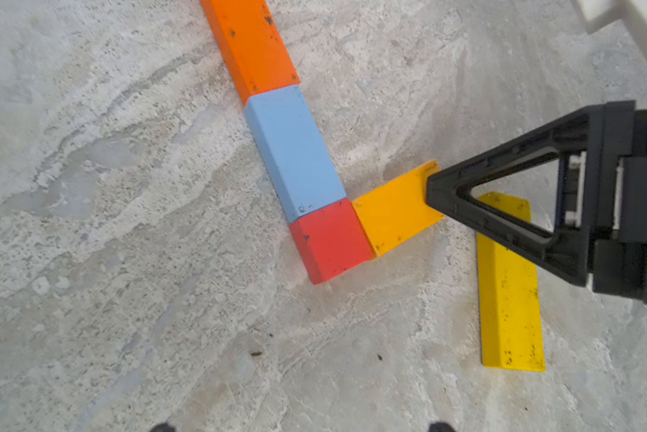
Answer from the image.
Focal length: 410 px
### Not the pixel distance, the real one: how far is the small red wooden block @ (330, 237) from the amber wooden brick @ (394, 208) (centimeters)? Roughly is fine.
~4 cm

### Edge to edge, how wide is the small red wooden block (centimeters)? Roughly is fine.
~3 cm

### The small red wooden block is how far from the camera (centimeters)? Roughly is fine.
~19 cm

